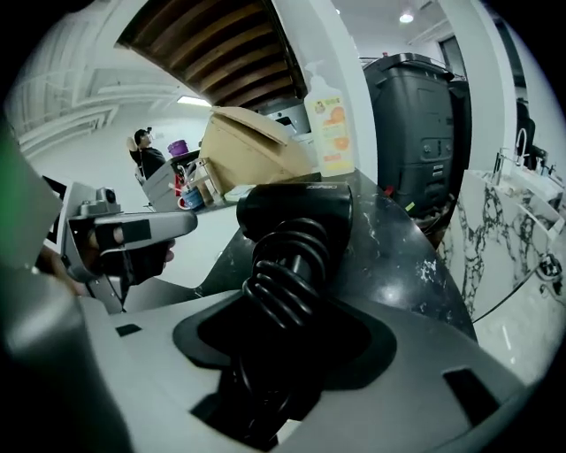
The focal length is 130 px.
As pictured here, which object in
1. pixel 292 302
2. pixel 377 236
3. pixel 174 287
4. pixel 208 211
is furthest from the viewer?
pixel 208 211

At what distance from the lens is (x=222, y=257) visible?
20.6 cm

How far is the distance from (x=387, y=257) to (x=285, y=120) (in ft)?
4.65

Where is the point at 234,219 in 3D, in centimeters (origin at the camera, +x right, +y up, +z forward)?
(-12.3, 1.4, 33.4)

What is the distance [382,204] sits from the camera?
19.2cm

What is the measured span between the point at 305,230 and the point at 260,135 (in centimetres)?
43.1

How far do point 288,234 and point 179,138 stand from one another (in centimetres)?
364.4

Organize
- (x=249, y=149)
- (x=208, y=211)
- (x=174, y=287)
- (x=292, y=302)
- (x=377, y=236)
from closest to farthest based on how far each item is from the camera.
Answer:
(x=292, y=302)
(x=377, y=236)
(x=174, y=287)
(x=249, y=149)
(x=208, y=211)

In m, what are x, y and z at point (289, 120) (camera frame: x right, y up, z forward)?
(0.071, 1.000, 1.084)

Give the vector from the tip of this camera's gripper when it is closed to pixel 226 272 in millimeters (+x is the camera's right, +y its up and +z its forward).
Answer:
(-72, -14, 70)

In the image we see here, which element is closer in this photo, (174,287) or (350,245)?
(350,245)

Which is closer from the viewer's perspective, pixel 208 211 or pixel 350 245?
pixel 350 245

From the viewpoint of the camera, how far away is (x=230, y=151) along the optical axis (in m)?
0.40

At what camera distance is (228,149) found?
39.6 cm

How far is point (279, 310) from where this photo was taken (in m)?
0.07

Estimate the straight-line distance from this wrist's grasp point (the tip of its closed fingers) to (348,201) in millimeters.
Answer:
101

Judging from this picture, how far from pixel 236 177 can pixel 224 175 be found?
0.05 m

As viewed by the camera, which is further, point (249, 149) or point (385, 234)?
point (249, 149)

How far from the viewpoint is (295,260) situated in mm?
99

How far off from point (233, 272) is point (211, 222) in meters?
0.25

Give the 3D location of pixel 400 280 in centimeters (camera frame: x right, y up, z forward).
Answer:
(11.3, -5.4, 9.8)

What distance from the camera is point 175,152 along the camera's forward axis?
2.764 ft

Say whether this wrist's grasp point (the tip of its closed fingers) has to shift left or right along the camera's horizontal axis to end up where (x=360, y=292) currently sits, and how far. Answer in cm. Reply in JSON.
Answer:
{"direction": "right", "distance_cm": 8.0}

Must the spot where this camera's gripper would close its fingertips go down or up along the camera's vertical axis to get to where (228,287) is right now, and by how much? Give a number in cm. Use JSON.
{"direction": "down", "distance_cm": 2.5}

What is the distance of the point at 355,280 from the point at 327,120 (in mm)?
336

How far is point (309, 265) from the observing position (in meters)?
0.10

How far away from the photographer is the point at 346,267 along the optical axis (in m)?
0.13
